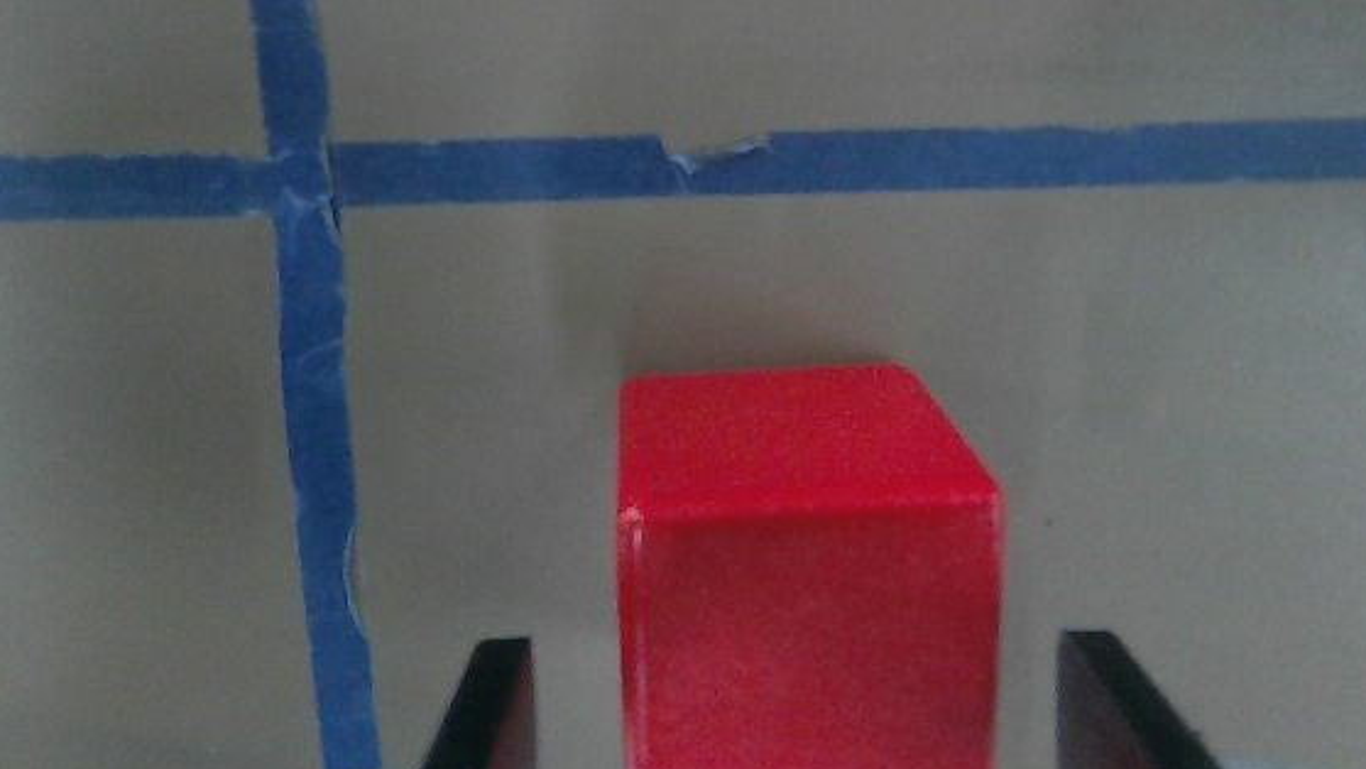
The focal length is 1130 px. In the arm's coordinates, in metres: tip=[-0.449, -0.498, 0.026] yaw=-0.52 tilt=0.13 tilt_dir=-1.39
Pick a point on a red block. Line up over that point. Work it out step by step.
Red block: at (811, 522)
Spot straight below the gripper: (789, 683)
Offset right in the picture ~ 0.001 m
Offset up in the picture ~ 0.030 m
Picture right, in the arm's axes = (cos(yaw), sin(yaw)) = (cos(-0.52), sin(-0.52)) = (0.868, -0.497)
Picture up, in the arm's axes = (-sin(yaw), cos(yaw)) = (0.497, 0.868)
Move = offset right * picture right + offset up * picture up = 0.001 * (0.868, -0.497) + 0.030 * (0.497, 0.868) = (0.016, 0.026) m
Target = tip + move = (-0.449, -0.498) + (0.016, 0.026) = (-0.433, -0.472) m
Length of the move = sqrt(0.016**2 + 0.026**2) = 0.031 m
Already lined up (within 0.02 m)? 0.031 >= 0.02, so no
